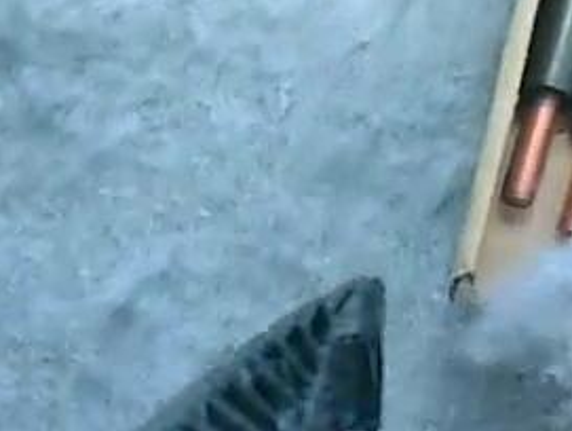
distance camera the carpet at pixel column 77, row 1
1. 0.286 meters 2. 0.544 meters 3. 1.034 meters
1
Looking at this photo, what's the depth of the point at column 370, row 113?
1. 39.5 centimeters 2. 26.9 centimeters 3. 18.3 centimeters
2
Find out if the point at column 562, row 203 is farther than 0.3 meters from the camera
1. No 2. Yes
1
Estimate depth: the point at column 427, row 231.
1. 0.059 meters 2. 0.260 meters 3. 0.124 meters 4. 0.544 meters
2
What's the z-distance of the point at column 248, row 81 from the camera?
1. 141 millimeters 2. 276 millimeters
2
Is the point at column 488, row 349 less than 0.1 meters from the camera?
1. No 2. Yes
1
